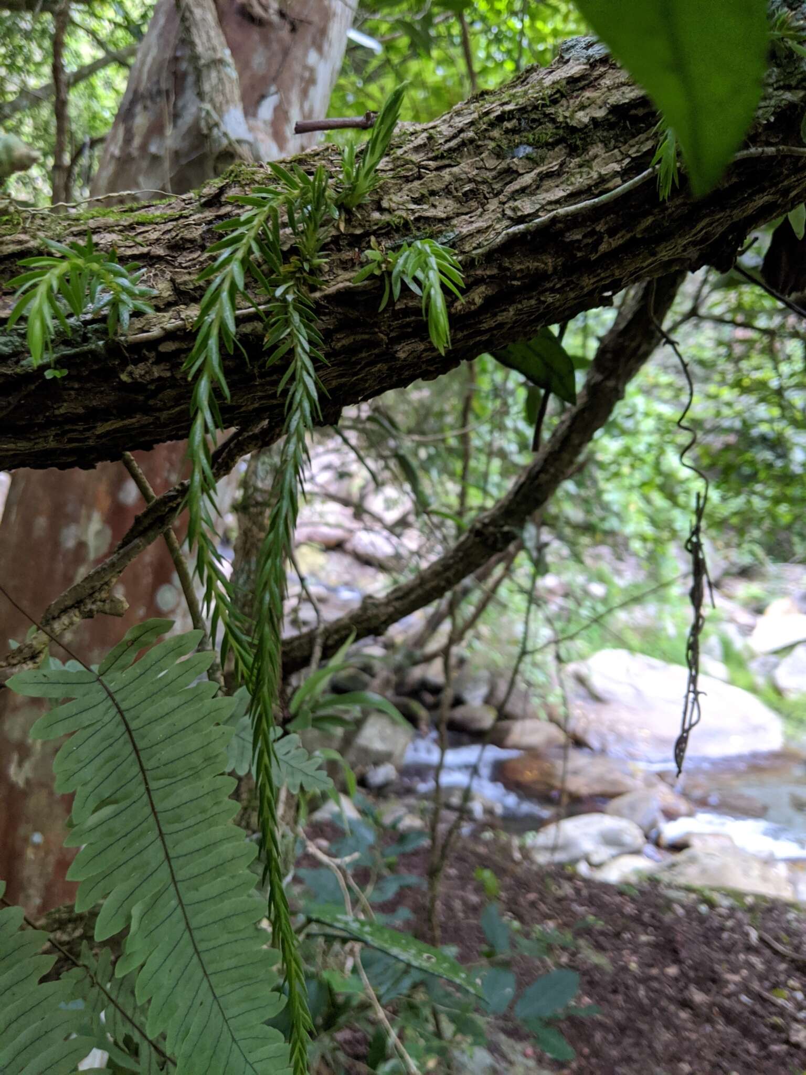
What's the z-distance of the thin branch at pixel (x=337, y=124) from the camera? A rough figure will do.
approx. 752 millimetres
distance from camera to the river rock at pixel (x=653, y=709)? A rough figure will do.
approx. 4433 millimetres
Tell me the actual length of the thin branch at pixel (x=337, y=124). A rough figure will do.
approx. 75 millimetres
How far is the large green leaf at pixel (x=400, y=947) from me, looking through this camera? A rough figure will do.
approx. 1001 millimetres
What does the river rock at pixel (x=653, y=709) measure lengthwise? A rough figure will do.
approx. 1122 millimetres
